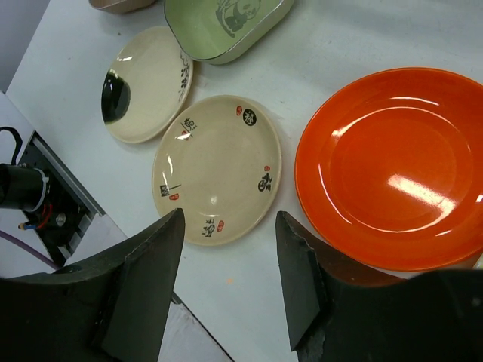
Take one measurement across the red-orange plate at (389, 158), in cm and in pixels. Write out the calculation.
Real size ≈ 14.9 cm
Opposite edges: (389, 70), (389, 268)
Size in the image = 268 − 70 = 198 px
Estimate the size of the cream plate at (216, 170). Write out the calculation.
Real size ≈ 15.0 cm
Opposite edges: (216, 96), (216, 244)
Size in the image = 244 − 96 = 148 px
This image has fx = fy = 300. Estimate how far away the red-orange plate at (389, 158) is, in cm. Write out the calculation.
Distance from the camera = focal length × real size / size in the image = 300 × 14.9 / 198 = 22.6 cm
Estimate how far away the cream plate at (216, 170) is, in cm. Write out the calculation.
Distance from the camera = focal length × real size / size in the image = 300 × 15.0 / 148 = 30.4 cm
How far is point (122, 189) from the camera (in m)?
0.37
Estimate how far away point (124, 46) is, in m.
0.39
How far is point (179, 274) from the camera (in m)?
0.31
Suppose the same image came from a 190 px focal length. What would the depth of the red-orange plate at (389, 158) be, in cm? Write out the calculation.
Distance from the camera = focal length × real size / size in the image = 190 × 14.9 / 198 = 14.3 cm
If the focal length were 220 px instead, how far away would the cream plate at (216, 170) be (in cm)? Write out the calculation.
Distance from the camera = focal length × real size / size in the image = 220 × 15.0 / 148 = 22.3 cm
